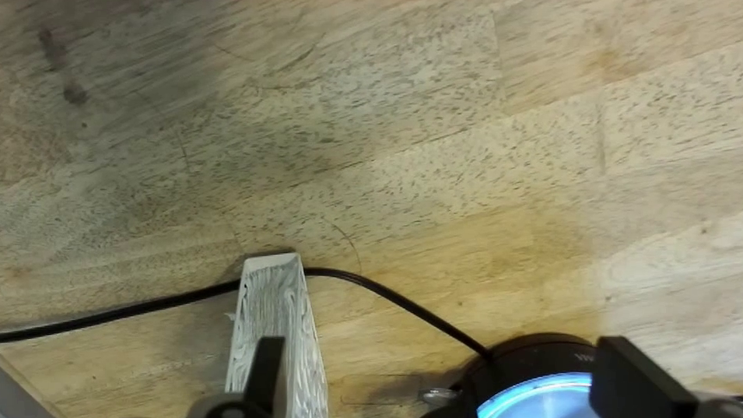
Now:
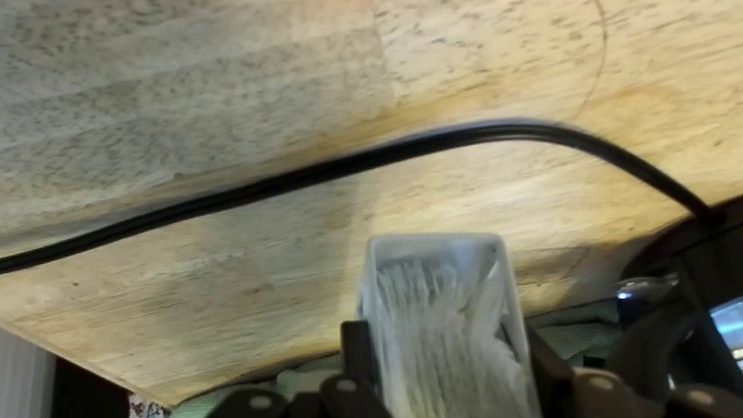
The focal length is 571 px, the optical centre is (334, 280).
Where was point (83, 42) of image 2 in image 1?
[108, 244]
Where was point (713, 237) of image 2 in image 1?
[487, 366]
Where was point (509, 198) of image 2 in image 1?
[345, 333]
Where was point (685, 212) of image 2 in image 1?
[472, 351]
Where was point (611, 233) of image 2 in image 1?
[431, 365]
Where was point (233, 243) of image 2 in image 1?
[184, 354]
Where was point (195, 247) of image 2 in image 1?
[162, 355]
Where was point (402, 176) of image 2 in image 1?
hidden
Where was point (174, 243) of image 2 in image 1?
[150, 352]
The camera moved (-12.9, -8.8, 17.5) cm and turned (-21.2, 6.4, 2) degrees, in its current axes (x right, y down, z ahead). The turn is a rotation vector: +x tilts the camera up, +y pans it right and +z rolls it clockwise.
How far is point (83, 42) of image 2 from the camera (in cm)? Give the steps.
In image 1: (108, 244)
Lens distortion: small
With the camera's turn undone = (108, 244) rotated by (21.2, -6.4, -2) degrees = (-3, 18)
Disparity in x = -3 - 83 = -86 px
Pixels from centre = -3 - 334 = -337 px
Depth = (focal length · move right - pixels from centre · move ahead) / disparity = (571 · (-12.9) - (-337) · 17.5) / (-86) = (-7365.9 - (-5897.5)) / (-86) = -1468.4 / (-86) = 17.1 cm
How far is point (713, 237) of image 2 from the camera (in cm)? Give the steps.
In image 1: (487, 366)
Lens distortion: small
With the camera's turn undone = (487, 366) rotated by (21.2, -6.4, -2) degrees = (421, 148)
Disparity in x = 421 - 713 = -292 px
Pixels from centre = 421 - 334 = 87 px
Depth = (focal length · move right - pixels from centre · move ahead) / disparity = (571 · (-12.9) - 87 · 17.5) / (-292) = (-7365.9 - 1522.5) / (-292) = -8888.4 / (-292) = 30.4 cm
